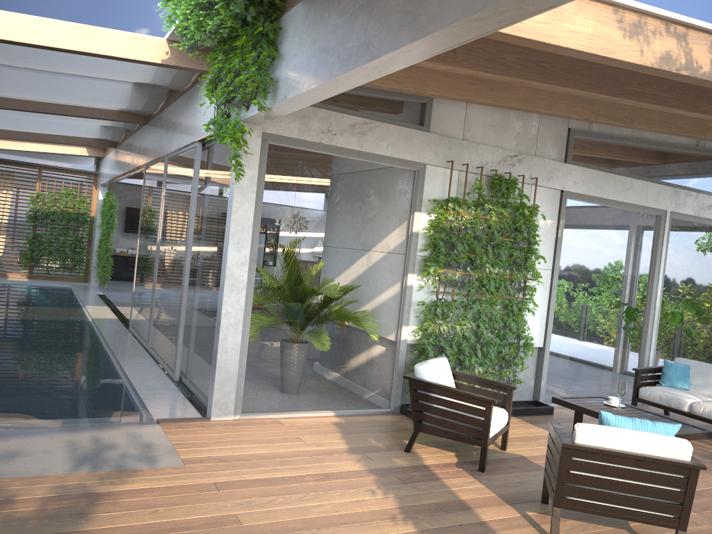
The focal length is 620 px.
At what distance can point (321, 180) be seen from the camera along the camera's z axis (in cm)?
598

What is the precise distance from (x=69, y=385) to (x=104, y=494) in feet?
10.3

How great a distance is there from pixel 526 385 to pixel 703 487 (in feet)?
8.19

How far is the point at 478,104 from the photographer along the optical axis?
6276mm

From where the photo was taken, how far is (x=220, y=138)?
5.42m

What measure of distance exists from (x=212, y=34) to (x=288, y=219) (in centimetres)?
175

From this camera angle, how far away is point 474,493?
4.49m

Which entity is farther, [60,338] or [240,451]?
[60,338]

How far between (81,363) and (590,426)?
20.4 feet

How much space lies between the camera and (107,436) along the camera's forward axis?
16.0 ft

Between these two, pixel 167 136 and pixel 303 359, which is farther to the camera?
pixel 167 136

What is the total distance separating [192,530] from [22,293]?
12.4m

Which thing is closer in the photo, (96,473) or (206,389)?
(96,473)

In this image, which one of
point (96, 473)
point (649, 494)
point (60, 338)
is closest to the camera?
point (649, 494)

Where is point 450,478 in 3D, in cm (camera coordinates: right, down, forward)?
(73, 163, 475)

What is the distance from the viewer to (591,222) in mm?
7734

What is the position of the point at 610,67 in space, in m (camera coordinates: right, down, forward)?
(2.35, -1.84, 5.69)

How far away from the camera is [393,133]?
6.25 meters

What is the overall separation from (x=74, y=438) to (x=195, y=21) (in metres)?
3.59

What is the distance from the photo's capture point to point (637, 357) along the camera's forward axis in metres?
8.33

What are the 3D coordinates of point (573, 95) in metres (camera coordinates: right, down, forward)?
(2.36, -1.86, 6.69)

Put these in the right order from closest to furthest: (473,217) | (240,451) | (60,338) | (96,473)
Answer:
1. (96,473)
2. (240,451)
3. (473,217)
4. (60,338)

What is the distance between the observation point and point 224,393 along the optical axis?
221 inches
